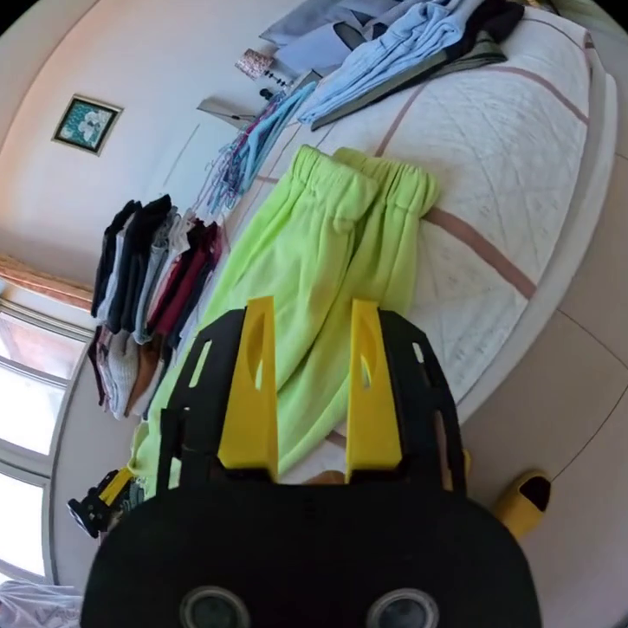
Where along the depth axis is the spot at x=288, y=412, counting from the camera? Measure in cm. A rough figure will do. 20 cm.
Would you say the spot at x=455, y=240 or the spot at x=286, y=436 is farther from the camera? The spot at x=286, y=436.
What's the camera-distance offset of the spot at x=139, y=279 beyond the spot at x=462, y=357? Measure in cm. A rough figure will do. 38 cm.
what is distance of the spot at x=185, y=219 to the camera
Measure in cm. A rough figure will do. 67 cm.
